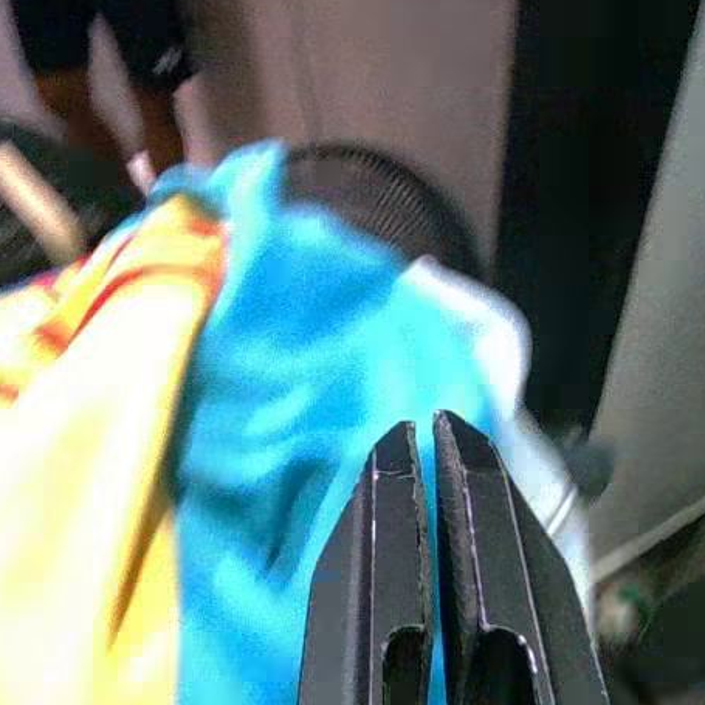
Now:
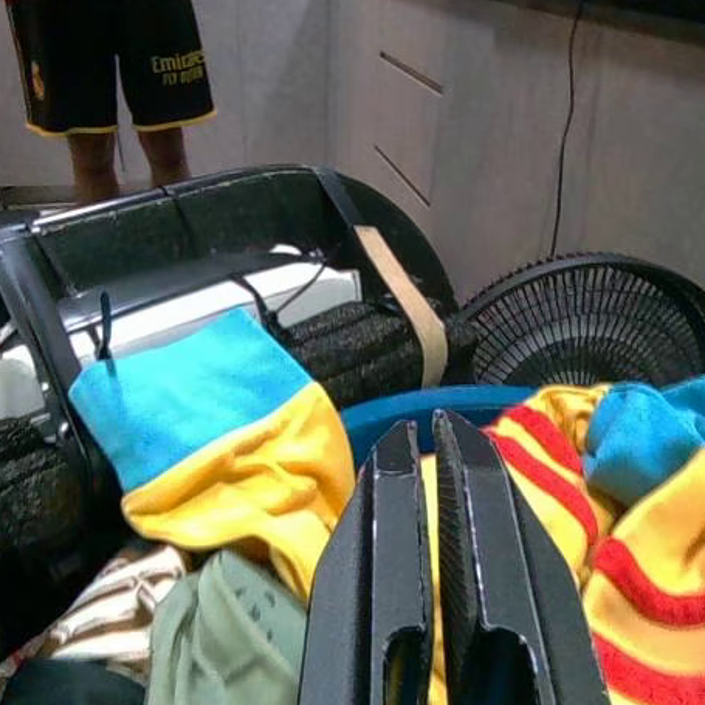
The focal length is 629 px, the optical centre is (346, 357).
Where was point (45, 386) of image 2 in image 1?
out of view
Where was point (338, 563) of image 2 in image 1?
on the gripper
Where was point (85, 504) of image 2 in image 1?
out of view
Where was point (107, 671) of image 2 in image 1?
out of view
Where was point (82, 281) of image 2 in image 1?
out of view
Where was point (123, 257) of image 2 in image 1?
out of view
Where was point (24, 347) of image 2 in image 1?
out of view
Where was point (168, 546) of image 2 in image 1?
out of view
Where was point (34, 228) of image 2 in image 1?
out of view
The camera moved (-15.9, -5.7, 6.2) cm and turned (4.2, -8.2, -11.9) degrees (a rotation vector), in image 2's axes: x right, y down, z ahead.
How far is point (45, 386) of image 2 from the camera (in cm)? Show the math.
In image 1: out of view, so can't triangulate
Depth ≈ 25.6 cm
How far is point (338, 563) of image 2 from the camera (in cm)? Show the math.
In image 1: it moves with the camera, so can't triangulate
Depth ≈ 7.9 cm
